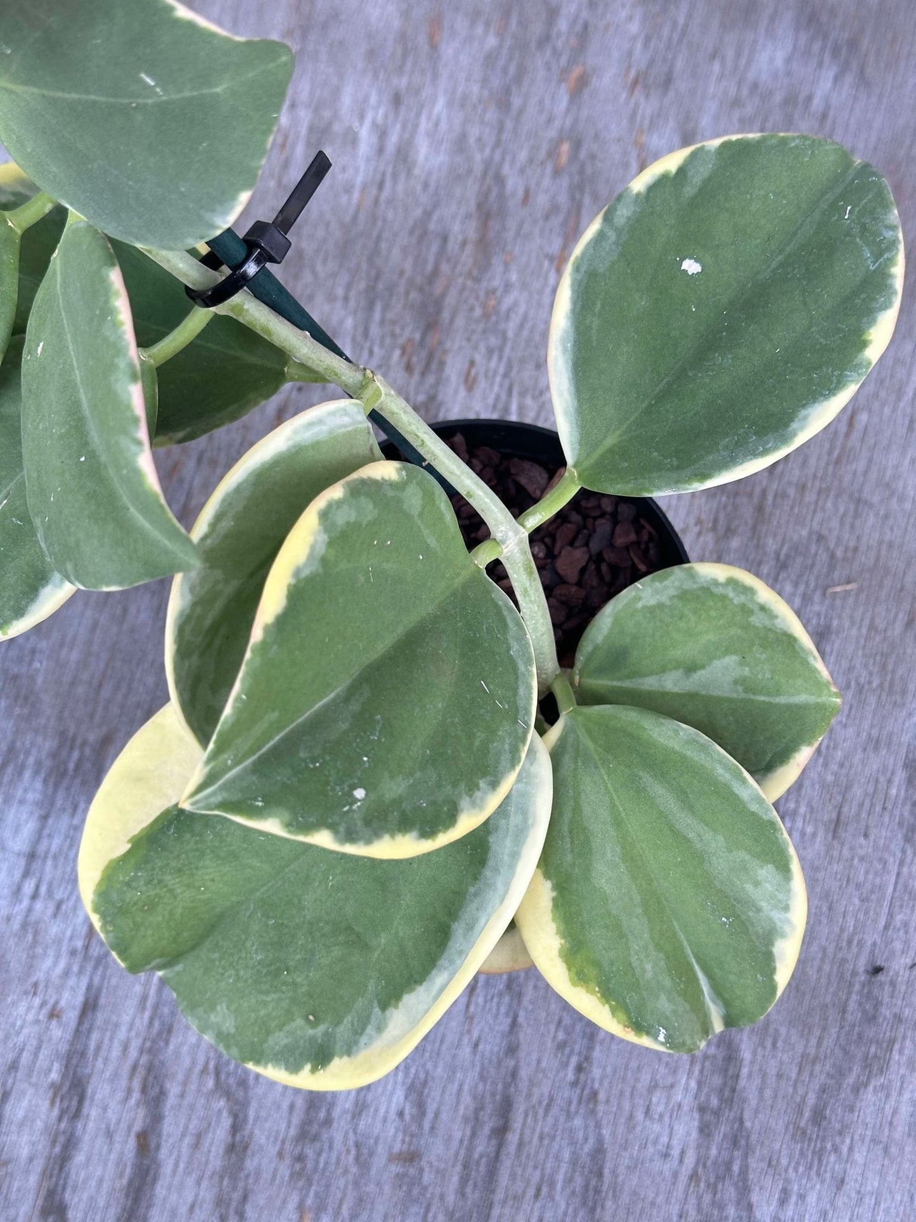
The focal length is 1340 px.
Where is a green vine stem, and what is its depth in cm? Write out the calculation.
Location: (412, 432)
Edge pixels: (148, 248), (558, 669)
Size in the image = sqrt((558 - 148)^2 + (669 - 248)^2) = 588 px
Real size: about 13.6 cm
Distance from the camera = focal length * real size / size in the image = 1340 * 13.6 / 588 = 31.0 cm
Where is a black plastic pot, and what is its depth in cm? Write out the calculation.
Location: (553, 460)
Edge pixels: (441, 420), (685, 548)
Size in the image = sqrt((685 - 441)^2 + (548 - 420)^2) = 276 px
Real size: about 8.4 cm
Distance from the camera = focal length * real size / size in the image = 1340 * 8.4 / 276 = 40.8 cm
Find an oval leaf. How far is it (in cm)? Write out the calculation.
Location: (296, 917)
Edge pixels: (80, 880), (490, 950)
Size in the image = sqrt((490 - 80)^2 + (950 - 880)^2) = 416 px
Real size: about 9.8 cm
Distance from the camera = focal length * real size / size in the image = 1340 * 9.8 / 416 = 31.6 cm
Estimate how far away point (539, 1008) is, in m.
0.47
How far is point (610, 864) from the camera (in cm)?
33.0
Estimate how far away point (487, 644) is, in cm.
29.8
